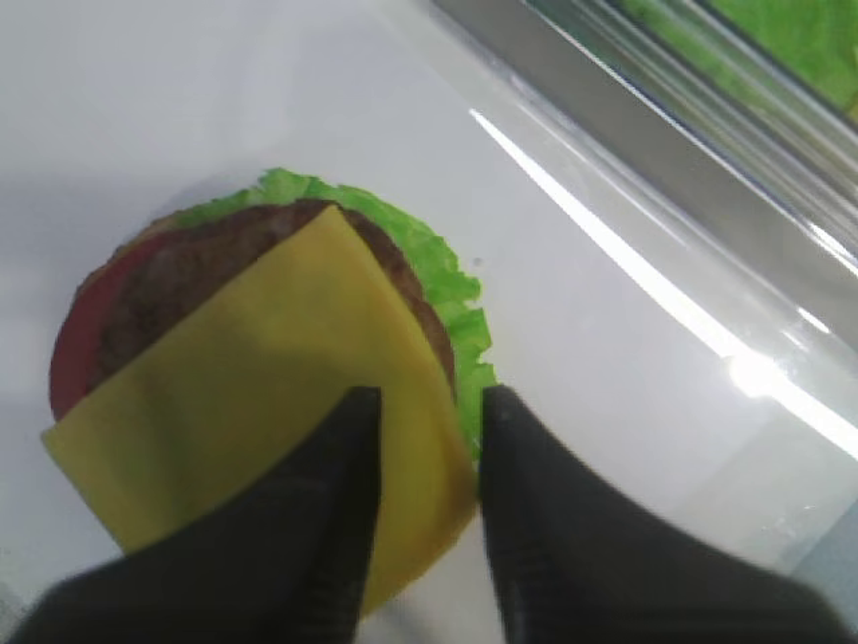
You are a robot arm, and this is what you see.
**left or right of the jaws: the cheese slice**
left

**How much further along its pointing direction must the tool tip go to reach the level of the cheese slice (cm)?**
3.6 cm

